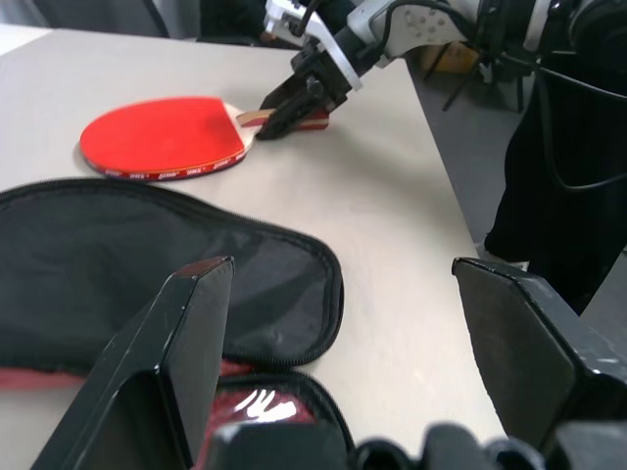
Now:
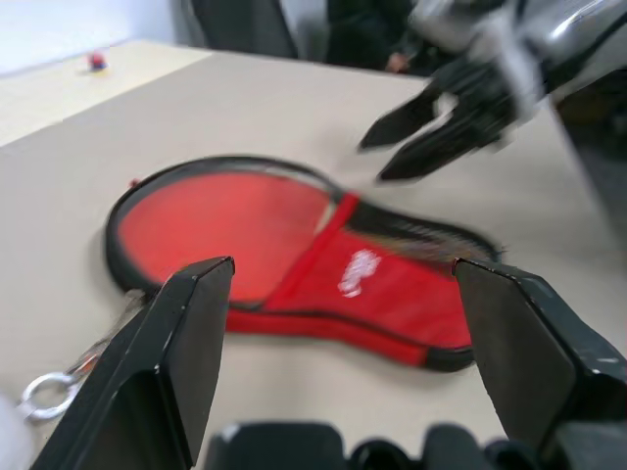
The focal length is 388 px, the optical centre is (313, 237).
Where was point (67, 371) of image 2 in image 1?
out of view
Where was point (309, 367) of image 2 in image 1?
hidden
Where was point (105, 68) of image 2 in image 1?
out of view
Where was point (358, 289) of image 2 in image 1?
hidden
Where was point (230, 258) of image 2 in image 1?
on the gripper
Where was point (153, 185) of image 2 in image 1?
out of view
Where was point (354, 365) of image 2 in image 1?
hidden
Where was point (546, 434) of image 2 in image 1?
on the gripper
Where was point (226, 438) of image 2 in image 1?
on the gripper
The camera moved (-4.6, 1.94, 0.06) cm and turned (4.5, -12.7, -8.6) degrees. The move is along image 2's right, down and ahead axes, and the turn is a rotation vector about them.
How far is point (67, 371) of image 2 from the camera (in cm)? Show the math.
Match in image 1: out of view, so can't triangulate
Depth: about 19.4 cm
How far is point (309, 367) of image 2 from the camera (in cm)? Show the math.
Match in image 1: hidden, so can't triangulate
Depth: about 20.3 cm
